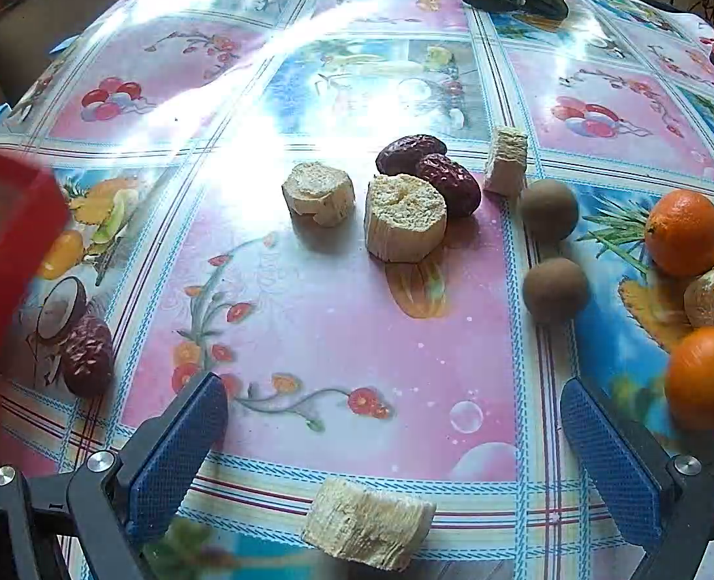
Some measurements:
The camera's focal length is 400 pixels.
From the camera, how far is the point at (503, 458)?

10.1 centimeters

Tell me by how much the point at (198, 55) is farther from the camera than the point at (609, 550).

15.2 centimeters

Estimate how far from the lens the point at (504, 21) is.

26.7 centimeters

